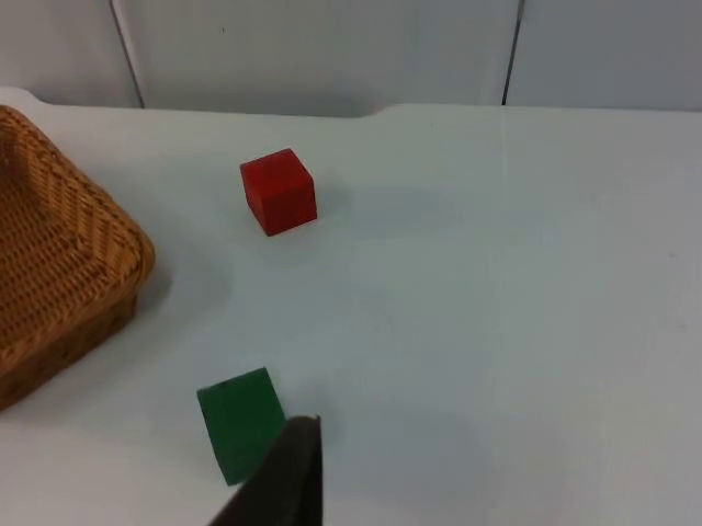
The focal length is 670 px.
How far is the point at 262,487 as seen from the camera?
0.092 metres

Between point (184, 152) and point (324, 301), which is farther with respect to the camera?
point (184, 152)

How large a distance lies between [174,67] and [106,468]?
433 millimetres

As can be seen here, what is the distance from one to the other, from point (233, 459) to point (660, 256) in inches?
15.26

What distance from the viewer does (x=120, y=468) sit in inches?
18.09

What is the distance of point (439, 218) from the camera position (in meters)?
0.603

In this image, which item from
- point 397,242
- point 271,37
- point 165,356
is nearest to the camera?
point 165,356

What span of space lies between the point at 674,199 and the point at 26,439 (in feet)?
1.864

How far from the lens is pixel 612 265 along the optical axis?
56.2cm

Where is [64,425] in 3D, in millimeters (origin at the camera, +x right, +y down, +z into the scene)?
(-204, 103, 482)

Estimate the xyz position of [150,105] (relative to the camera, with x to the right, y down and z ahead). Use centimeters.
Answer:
(-22.2, -19.7, 75.0)

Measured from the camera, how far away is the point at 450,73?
26.83 inches

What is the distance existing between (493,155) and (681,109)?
0.681ft

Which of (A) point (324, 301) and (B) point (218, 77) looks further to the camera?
(B) point (218, 77)

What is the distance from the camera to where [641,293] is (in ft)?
1.782

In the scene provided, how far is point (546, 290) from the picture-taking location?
1.793ft

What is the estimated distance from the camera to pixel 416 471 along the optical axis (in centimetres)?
45.2
